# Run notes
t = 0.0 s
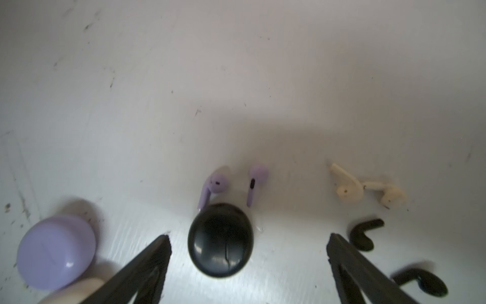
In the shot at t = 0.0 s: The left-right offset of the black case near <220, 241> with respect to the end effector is 1.9 cm left.
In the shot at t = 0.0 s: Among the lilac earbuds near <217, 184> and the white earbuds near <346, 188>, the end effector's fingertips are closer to the lilac earbuds.
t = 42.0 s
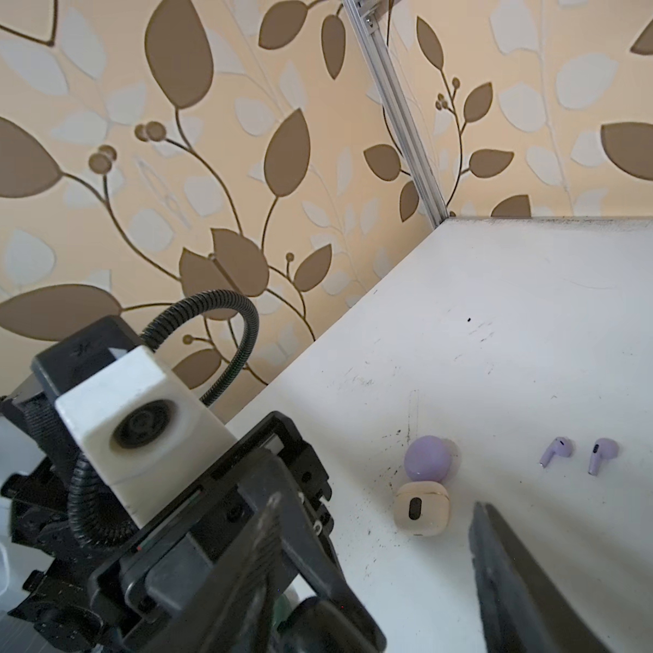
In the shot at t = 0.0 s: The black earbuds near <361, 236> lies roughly 9.7 cm from the fingertips.
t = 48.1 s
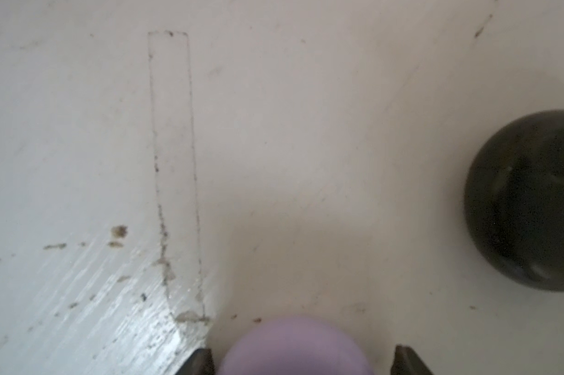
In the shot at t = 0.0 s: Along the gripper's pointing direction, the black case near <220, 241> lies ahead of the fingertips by 1.9 cm.
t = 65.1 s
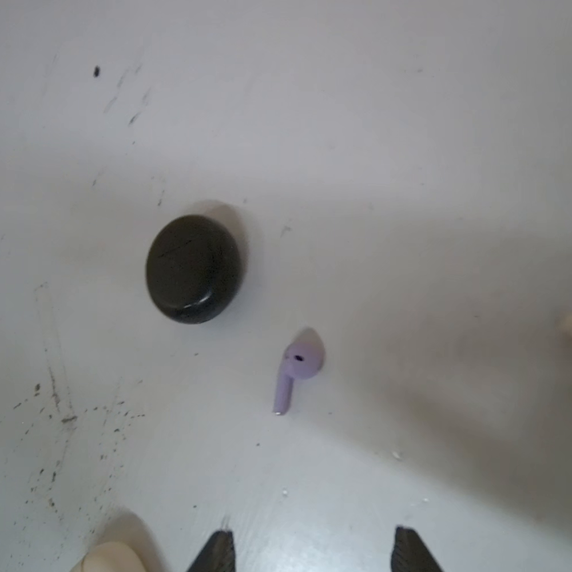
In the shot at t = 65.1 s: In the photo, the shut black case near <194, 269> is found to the left of the gripper.
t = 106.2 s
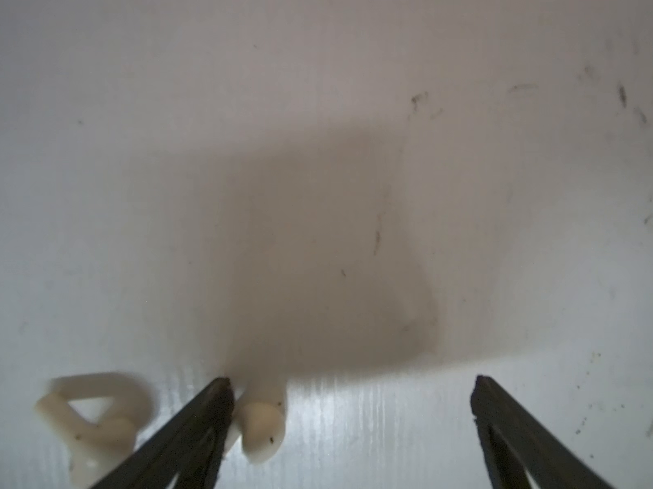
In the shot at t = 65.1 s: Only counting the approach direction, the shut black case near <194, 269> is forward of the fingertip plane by 11.0 cm.
